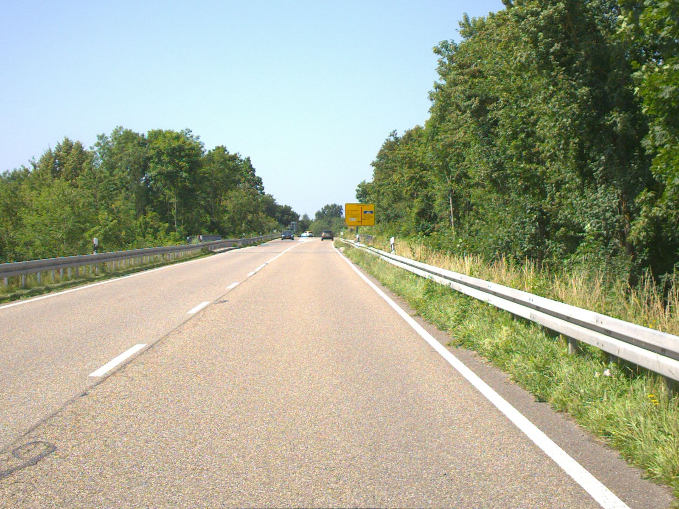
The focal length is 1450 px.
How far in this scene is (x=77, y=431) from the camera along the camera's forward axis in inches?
433

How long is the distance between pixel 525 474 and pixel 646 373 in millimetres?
3568

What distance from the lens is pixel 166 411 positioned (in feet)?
40.0

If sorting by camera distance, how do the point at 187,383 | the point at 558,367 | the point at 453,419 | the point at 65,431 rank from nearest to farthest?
the point at 65,431 → the point at 453,419 → the point at 558,367 → the point at 187,383

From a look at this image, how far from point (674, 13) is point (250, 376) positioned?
32.4ft

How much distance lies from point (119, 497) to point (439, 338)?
1228cm

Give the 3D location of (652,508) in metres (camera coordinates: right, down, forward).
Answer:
(1.73, 1.40, 8.05)

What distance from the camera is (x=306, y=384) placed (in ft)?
47.5

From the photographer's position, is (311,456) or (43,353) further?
(43,353)

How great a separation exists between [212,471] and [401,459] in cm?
139

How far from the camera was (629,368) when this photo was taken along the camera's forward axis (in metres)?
12.5

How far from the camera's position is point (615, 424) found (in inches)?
412

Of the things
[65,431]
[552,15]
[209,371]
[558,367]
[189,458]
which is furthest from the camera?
[552,15]

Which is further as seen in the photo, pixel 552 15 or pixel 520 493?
pixel 552 15

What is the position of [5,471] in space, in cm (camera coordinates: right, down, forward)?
(-211, 136, 917)

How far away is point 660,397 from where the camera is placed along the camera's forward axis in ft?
35.2

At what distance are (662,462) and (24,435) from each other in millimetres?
4669

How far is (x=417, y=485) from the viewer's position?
8.64 metres

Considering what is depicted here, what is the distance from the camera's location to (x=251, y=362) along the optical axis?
54.6 ft

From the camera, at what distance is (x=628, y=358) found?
38.9ft

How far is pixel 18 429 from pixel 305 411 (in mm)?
2440

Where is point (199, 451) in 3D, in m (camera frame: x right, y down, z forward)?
(-0.96, 1.35, 9.98)

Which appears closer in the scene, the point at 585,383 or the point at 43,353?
the point at 585,383
